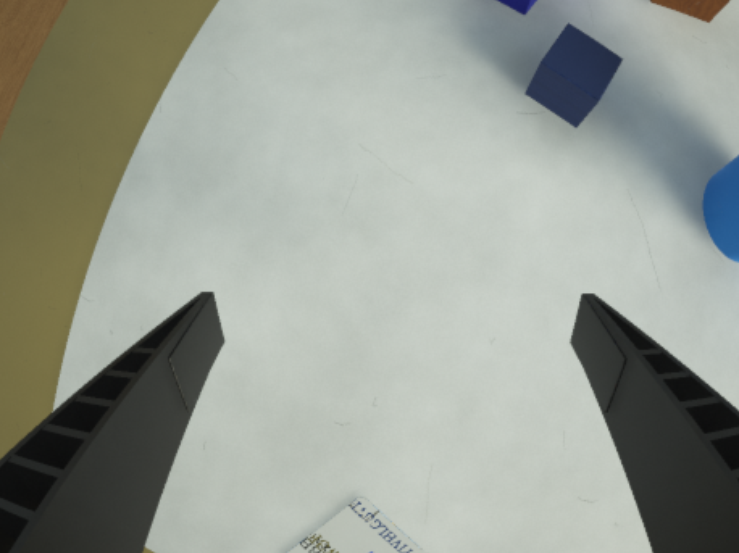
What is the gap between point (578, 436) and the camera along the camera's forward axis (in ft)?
0.546

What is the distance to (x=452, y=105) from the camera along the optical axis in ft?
0.608

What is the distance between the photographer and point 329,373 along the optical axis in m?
0.179

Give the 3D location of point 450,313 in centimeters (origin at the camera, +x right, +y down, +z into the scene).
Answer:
(3.3, 1.5, 17.7)

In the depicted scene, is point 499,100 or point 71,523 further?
point 499,100

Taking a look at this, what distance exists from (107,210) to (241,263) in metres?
0.084

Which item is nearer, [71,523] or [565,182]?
[71,523]

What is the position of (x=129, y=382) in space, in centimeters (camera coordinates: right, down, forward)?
(-4.7, 2.0, 7.6)

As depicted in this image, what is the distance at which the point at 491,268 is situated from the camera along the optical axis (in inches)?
6.97

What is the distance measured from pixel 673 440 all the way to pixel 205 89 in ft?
0.748

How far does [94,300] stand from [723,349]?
0.310 meters

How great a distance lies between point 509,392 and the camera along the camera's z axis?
17.1 centimetres

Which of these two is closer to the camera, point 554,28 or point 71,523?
point 71,523

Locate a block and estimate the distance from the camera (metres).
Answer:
(573, 74), 0.153 metres

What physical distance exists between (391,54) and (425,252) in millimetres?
97

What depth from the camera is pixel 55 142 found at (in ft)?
0.675

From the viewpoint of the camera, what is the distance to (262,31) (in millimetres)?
198

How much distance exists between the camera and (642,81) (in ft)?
0.586
